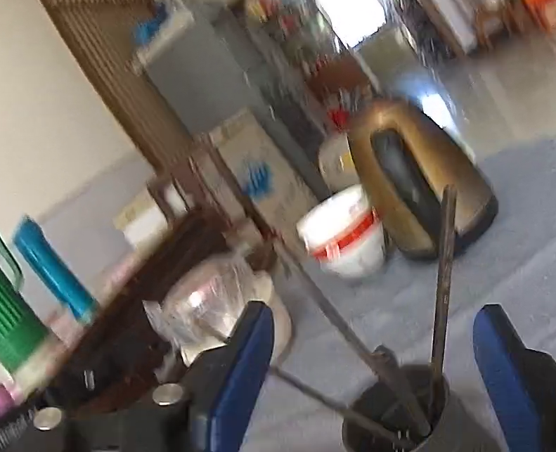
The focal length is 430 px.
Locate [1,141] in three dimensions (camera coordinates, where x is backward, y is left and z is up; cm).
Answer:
(-177.9, 138.1, 36.9)

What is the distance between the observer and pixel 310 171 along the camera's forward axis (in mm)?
2994

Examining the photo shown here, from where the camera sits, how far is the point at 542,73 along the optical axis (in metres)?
2.429

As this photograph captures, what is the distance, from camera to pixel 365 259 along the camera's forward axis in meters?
0.592

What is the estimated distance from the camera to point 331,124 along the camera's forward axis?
159.17 inches

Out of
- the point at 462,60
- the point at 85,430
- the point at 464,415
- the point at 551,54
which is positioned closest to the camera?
the point at 85,430

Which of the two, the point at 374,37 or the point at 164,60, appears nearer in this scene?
the point at 164,60

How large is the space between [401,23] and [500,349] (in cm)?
484.6

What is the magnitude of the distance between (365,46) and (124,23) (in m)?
2.619

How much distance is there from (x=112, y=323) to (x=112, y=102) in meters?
2.261

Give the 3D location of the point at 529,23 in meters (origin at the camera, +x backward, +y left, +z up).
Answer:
(-3.372, -2.394, 1.998)

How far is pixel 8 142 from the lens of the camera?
1.811 metres

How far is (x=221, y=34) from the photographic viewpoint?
282.6 cm

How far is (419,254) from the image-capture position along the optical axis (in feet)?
1.795

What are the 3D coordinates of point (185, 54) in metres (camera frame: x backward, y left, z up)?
(-2.880, 0.698, 1.194)

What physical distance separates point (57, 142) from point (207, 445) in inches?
94.66

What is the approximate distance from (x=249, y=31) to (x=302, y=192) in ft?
5.764

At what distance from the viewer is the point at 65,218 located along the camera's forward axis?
6.404 feet

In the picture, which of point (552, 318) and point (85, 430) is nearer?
point (85, 430)

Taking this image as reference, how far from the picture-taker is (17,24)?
210.7cm

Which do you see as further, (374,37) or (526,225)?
(374,37)

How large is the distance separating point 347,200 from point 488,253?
0.704 ft

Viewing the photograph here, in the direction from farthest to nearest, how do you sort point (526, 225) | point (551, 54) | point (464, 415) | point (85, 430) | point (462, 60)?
point (462, 60) > point (551, 54) > point (526, 225) > point (464, 415) > point (85, 430)
